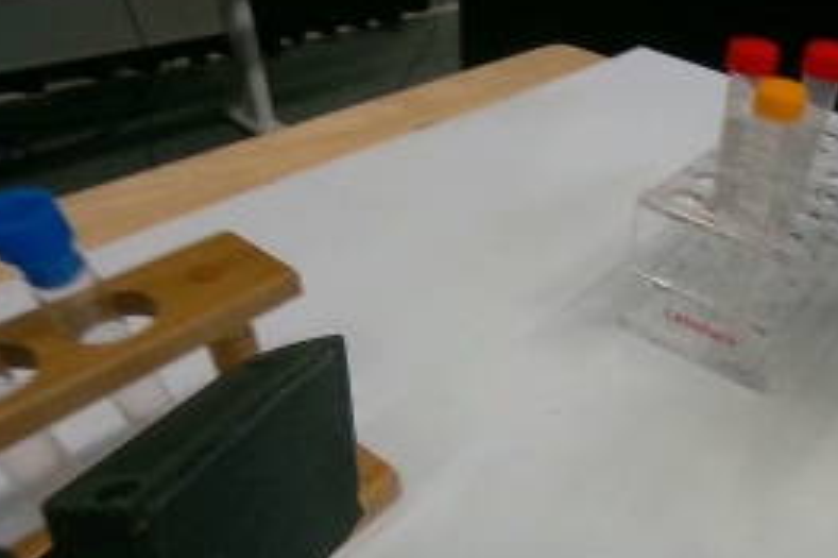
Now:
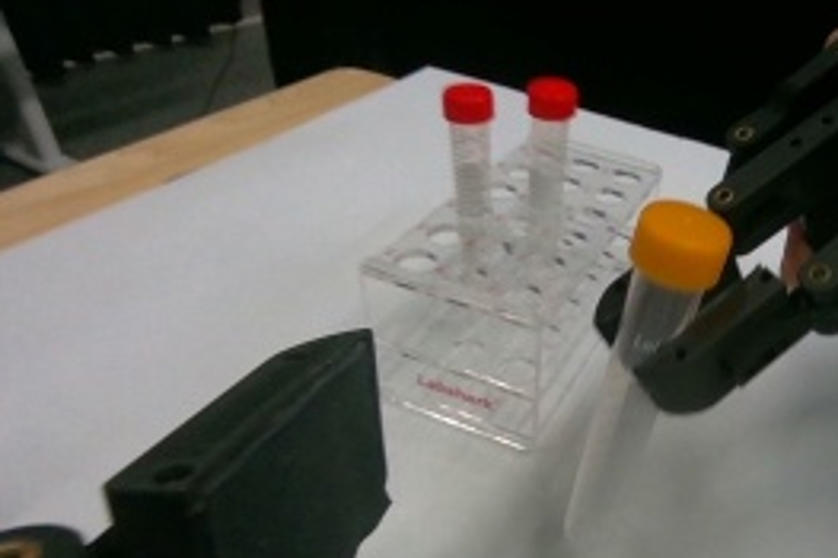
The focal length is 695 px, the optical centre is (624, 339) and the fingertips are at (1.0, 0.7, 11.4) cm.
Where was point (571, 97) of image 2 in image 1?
out of view
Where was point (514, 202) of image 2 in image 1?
[769, 159]
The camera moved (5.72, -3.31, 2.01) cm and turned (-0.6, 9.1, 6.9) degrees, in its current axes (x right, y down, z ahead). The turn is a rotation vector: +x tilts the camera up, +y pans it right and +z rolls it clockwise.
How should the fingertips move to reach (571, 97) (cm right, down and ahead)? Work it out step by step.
Match in image 1: out of view, so can't triangulate
Depth by eye: about 29.6 cm
Right of the camera = (x - centre x) * depth / focal length = (571 - 624) * 29.6 / 695 = -2.3 cm
Down from the camera = (y - centre y) * depth / focal length = (97 - 339) * 29.6 / 695 = -10.3 cm
From the fingertips = (right, down, depth) - fingertips = (-2.3, -10.3, 29.6) - (1.0, 0.7, 11.4) = (-3.3, -11.0, 18.2) cm
Would the fingertips close on that exact spot? no
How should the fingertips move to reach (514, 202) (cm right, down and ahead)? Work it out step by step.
Match in image 1: (769, 159)
Lens distortion: small
Without the rotation = (769, 159) rotated by (0.6, -9.1, -6.9) degrees = (634, 145)
Shift in x = 634 - 514 = 120 px
Pixels from centre = 634 - 624 = 10 px
Depth = (focal length * move right - pixels from centre * move ahead) / shift = (695 * 5.72 - 10 * 2.01) / 120 = (3975.4 - 20.1) / 120 = 3955.3 / 120 = 33.0 cm
Right of the camera = (x - centre x) * depth / focal length = (514 - 624) * 33.0 / 695 = -5.2 cm
Down from the camera = (y - centre y) * depth / focal length = (202 - 339) * 33.0 / 695 = -6.5 cm
From the fingertips = (right, down, depth) - fingertips = (-5.2, -6.5, 33.0) - (1.0, 0.7, 11.4) = (-6.2, -7.2, 21.6) cm
Would the fingertips close on that exact spot? no
